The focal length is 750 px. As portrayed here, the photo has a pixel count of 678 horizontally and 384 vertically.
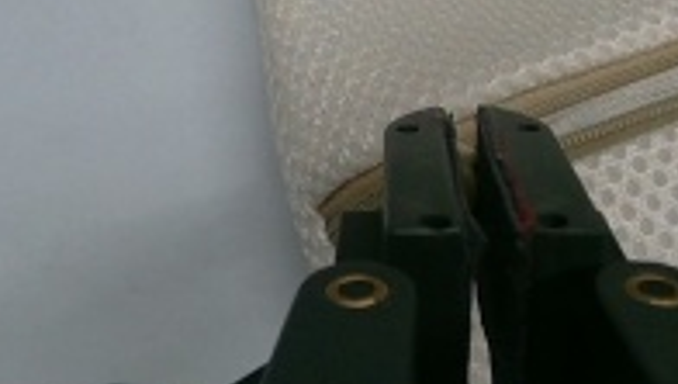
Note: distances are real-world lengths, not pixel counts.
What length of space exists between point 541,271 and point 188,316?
88mm

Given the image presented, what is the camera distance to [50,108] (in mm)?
161

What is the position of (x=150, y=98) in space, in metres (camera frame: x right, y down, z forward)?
(-0.041, -0.021, 0.164)

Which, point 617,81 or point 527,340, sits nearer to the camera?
point 527,340

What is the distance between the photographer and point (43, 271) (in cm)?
14.9

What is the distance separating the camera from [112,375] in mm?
143

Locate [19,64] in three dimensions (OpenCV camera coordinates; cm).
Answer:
(-6.9, -2.8, 16.4)

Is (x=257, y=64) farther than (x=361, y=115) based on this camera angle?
Yes

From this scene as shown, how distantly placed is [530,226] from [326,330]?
2.5 cm

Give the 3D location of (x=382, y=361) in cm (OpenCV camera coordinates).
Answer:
(0.4, 1.4, 6.5)

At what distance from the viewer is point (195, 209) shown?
6.15 inches

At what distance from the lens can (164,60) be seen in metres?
0.168

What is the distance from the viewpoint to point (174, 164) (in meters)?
0.160

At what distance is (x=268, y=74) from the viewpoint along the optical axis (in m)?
0.161

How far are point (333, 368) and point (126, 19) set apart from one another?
129 millimetres

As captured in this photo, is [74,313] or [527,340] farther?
[74,313]

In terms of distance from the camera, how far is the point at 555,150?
9.5cm

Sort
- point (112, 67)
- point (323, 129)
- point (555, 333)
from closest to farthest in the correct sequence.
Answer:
1. point (555, 333)
2. point (323, 129)
3. point (112, 67)

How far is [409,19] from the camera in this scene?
0.164m

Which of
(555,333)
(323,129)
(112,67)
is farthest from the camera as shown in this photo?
(112,67)

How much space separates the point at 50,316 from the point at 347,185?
64 mm

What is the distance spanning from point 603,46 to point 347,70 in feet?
0.178

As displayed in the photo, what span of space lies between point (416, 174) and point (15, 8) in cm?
11.9
